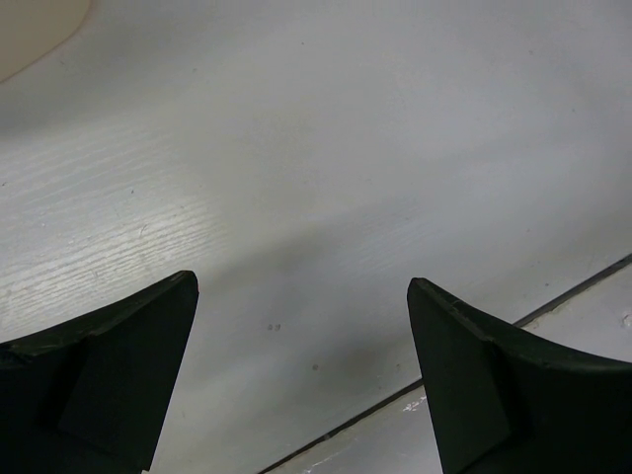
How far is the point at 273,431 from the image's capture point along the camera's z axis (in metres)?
0.26

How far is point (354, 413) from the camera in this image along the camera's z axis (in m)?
0.27

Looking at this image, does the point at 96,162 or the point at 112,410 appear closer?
the point at 112,410

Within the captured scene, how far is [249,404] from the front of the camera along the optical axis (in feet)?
0.83

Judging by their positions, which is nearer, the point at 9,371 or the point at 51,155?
the point at 9,371

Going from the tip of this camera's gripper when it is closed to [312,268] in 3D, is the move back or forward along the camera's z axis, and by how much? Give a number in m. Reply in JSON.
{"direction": "forward", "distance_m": 0.118}

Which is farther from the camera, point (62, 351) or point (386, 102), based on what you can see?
point (386, 102)

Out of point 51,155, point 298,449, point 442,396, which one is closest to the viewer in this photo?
point 442,396

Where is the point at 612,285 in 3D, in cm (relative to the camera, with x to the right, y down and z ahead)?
(25.3, 3.9, 32.7)

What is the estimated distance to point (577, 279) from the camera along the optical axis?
0.32 meters

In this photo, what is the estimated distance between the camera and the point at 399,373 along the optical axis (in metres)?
0.28

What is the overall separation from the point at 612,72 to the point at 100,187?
0.43 metres

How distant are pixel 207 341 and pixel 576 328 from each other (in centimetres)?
29.2

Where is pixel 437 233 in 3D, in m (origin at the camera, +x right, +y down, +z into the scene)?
(0.092, -0.005, 0.293)

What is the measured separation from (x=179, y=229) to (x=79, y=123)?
0.287 ft

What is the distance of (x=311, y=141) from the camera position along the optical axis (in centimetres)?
27.2

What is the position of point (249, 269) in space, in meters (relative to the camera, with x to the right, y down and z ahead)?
(-0.044, 0.019, 0.257)

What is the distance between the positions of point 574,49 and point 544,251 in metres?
0.18

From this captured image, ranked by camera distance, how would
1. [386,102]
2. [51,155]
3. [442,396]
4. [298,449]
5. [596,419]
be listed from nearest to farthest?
[596,419] → [442,396] → [51,155] → [298,449] → [386,102]

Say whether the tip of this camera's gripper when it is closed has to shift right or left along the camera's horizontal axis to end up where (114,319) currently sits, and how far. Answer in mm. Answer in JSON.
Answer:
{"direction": "left", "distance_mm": 45}

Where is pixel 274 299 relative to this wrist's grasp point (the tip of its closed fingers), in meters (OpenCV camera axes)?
(-0.022, 0.023, 0.111)

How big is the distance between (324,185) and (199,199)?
8.5 centimetres

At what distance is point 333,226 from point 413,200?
0.07 m

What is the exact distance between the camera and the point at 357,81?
0.928ft

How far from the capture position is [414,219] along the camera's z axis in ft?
0.95

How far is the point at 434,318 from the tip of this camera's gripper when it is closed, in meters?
0.05

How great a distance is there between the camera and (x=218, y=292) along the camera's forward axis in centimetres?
25.2
